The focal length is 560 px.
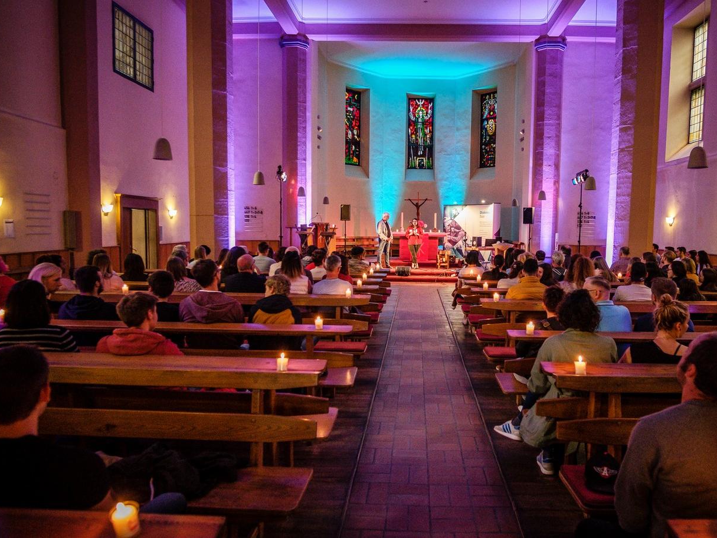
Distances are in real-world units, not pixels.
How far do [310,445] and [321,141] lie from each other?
56.1ft

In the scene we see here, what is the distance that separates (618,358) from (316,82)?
671 inches

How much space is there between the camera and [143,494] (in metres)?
2.06

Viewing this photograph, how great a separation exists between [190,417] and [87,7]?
9.42 meters

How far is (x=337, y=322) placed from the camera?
546 cm

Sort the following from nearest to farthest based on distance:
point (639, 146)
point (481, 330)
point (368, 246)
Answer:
1. point (481, 330)
2. point (639, 146)
3. point (368, 246)

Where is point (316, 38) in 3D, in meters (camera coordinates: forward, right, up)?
(17.75, -1.30, 7.30)

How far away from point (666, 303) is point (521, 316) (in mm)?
2525

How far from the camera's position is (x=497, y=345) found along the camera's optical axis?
622cm

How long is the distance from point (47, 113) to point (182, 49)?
564 cm

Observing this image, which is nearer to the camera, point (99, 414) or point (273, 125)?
point (99, 414)

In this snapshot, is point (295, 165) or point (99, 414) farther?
point (295, 165)

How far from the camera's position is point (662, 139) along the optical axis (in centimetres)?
1365

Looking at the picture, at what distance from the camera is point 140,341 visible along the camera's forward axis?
305 cm

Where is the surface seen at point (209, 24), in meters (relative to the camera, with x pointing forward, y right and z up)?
(10.36, -2.69, 4.44)

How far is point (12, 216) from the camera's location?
338 inches

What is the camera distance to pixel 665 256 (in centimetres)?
868

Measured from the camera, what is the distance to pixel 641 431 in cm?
171

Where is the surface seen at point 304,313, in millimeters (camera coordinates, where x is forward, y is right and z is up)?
(5939, -564, -467)

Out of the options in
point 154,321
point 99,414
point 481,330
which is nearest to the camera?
point 99,414

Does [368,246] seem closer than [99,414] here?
No

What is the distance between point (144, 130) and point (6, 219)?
4.36 m

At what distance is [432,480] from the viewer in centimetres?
333
